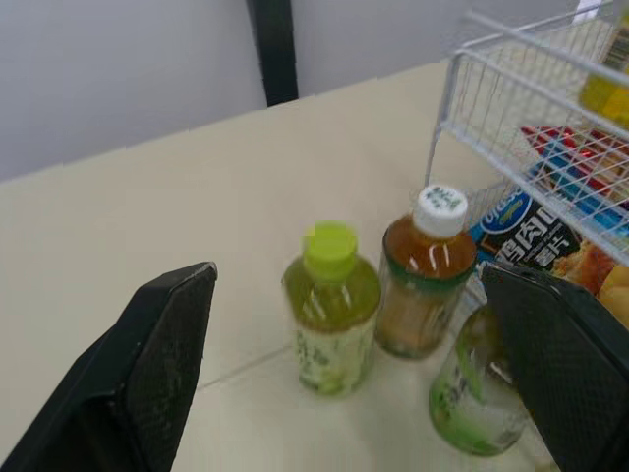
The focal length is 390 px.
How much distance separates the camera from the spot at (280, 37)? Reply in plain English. Approximately 672 mm.
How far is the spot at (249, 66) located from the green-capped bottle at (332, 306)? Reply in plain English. My estimate is 604 mm.
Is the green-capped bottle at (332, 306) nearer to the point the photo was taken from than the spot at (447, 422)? Yes
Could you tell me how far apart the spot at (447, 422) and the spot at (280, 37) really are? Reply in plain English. Looks like 645 mm.
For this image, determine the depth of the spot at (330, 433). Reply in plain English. Depth: 286 mm.
